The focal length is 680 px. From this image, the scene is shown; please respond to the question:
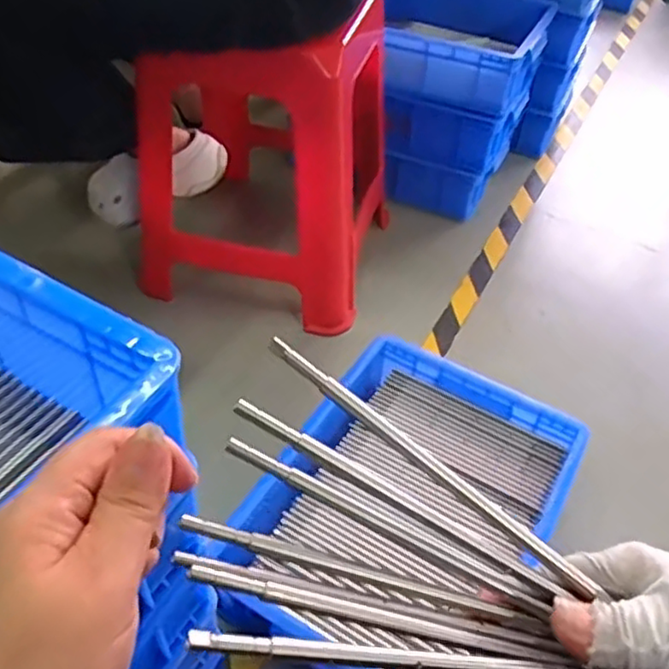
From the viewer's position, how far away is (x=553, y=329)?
1101mm

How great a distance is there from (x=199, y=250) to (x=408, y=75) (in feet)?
1.53

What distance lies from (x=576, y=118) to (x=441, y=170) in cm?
54.6

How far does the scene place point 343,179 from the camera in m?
0.93

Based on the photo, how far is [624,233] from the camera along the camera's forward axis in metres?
1.28

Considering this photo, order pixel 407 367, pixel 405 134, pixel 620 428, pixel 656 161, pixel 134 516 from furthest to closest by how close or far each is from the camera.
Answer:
pixel 656 161
pixel 405 134
pixel 620 428
pixel 407 367
pixel 134 516

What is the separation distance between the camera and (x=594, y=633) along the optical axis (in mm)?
277

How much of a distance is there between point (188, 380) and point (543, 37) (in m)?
0.88

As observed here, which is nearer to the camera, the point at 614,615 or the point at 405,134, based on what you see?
the point at 614,615

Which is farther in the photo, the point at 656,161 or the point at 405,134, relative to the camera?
the point at 656,161

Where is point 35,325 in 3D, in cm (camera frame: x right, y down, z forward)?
(-17.2, -0.5, 39.8)

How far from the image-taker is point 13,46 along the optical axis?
84.5 centimetres

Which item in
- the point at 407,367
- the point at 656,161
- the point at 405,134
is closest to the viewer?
the point at 407,367

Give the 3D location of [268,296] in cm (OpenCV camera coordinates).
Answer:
(-10.4, -6.0, 108.6)

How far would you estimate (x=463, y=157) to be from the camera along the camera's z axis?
1.20m

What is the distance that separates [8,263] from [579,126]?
1.49 meters

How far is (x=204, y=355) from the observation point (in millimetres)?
1068

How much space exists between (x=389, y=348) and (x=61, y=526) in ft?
2.34

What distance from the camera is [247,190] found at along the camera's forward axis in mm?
1268

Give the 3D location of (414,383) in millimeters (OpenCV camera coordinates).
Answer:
(109, 66, 913)

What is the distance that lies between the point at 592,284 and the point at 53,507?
110.4cm

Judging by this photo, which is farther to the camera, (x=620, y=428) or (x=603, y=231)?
(x=603, y=231)

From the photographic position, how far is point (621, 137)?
1.58 m
